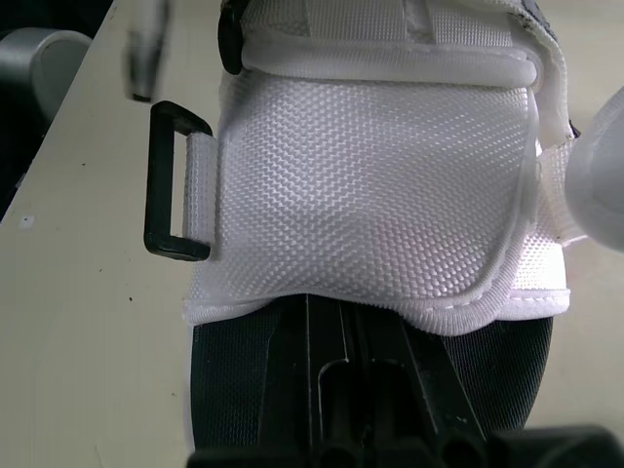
- What's the z-distance of the white strap at pixel (202, 146) from the camera?
- 3.4 inches
- Along whichever side is longest, how long is the white strap at pixel (202, 146)?
- 1.0 inches
